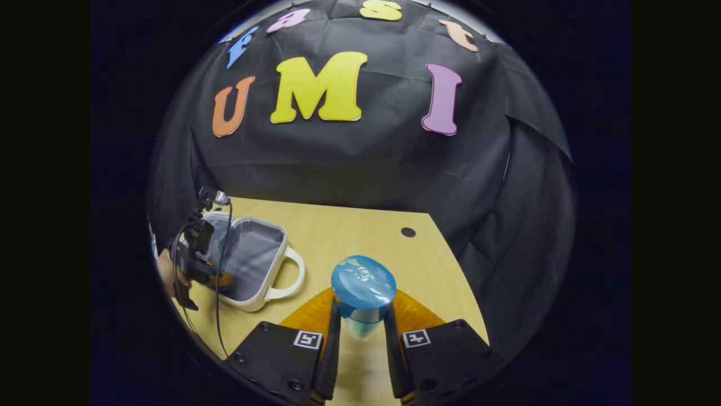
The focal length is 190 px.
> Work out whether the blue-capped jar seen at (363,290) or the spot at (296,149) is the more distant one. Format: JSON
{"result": "spot at (296,149)"}
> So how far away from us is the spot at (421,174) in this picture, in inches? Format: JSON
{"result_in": 25.1}
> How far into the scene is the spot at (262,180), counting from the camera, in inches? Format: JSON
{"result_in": 25.5}
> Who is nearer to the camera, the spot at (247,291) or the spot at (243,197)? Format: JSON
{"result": "spot at (247,291)"}
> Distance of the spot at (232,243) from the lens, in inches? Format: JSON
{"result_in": 15.9}
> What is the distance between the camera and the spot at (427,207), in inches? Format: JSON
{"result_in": 28.6}
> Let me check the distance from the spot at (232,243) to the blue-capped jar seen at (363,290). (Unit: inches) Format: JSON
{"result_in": 19.6}
